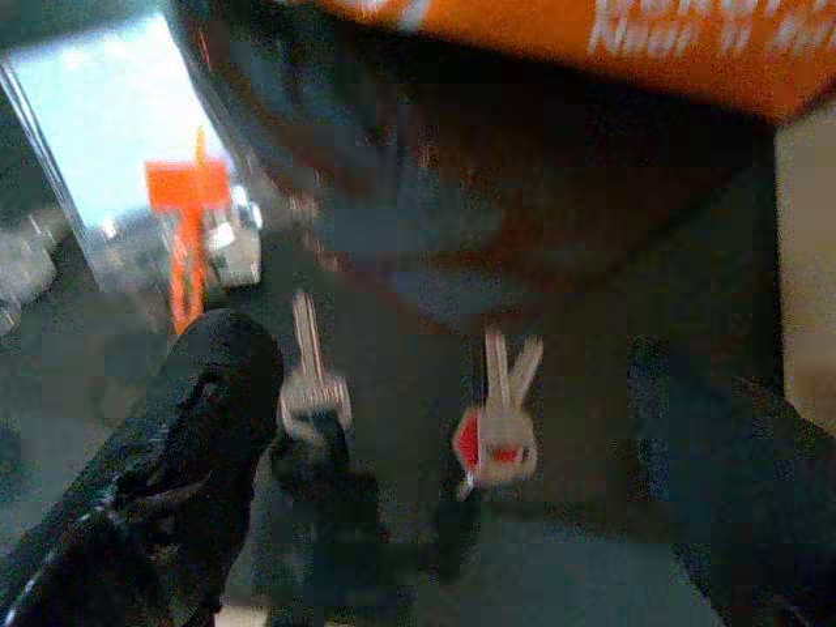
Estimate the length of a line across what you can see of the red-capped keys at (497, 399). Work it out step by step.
Physical span ≈ 5.2 cm
Edge pixels: (493, 485), (501, 331)
Apparent span = √((501 - 493)² + (485 - 331)²) = 154 px
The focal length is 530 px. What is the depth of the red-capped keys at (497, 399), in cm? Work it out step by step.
Distance from the camera = focal length × physical span / apparent span = 530 × 5.2 / 154 = 17.9 cm
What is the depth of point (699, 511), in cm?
7.7
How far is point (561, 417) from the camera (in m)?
0.18
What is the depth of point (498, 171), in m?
0.21
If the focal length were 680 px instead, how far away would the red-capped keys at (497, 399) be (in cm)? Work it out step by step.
Distance from the camera = focal length × physical span / apparent span = 680 × 5.2 / 154 = 23.0 cm
